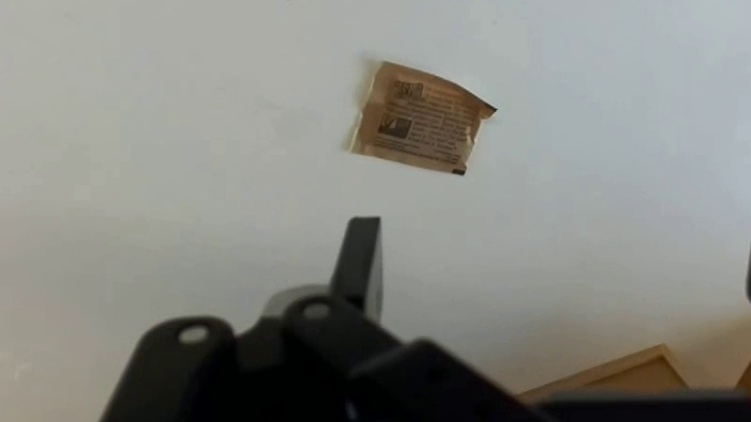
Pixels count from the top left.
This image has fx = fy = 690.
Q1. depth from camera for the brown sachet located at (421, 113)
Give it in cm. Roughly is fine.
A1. Approx. 34 centimeters.

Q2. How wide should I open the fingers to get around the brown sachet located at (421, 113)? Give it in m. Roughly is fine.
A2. Approx. 0.06 meters.

